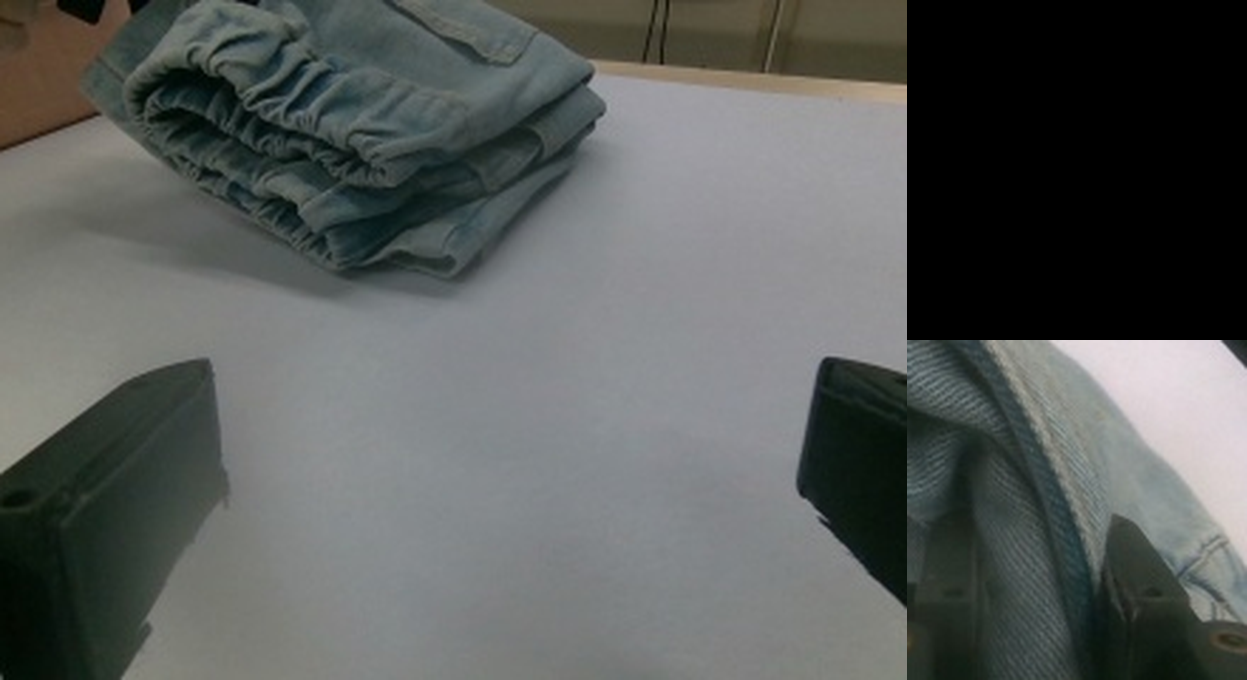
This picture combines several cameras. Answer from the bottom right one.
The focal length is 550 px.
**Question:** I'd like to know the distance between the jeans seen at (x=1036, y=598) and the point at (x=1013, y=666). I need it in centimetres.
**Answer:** about 1.1 cm

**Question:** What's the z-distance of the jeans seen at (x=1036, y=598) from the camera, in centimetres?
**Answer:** about 8.7 cm

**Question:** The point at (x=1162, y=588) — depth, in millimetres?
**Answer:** about 84 mm

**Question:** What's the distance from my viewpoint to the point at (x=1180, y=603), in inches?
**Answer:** about 3.2 in

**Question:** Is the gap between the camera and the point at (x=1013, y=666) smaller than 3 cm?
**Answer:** no

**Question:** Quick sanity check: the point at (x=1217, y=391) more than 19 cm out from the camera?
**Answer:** yes

